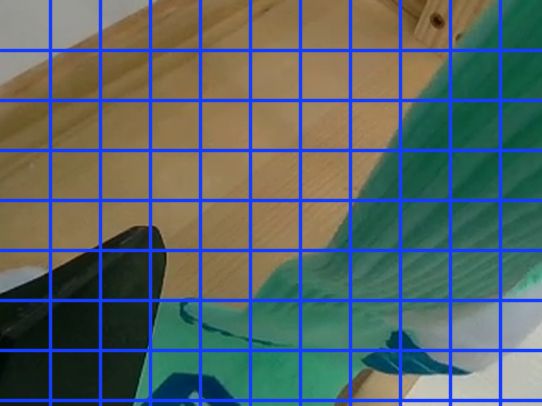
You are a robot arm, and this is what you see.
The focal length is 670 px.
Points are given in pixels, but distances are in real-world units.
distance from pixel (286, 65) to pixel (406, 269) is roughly 295 millimetres
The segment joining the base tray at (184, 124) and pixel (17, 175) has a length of 92 millimetres.
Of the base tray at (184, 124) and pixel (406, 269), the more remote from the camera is the base tray at (184, 124).
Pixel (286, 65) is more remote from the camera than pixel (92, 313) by 309 millimetres.
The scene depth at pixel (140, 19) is 366 millimetres.
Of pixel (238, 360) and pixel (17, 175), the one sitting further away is pixel (17, 175).
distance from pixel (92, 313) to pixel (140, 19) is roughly 279 millimetres
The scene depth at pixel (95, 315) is 119 millimetres.
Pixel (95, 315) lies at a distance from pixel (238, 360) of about 139 millimetres.
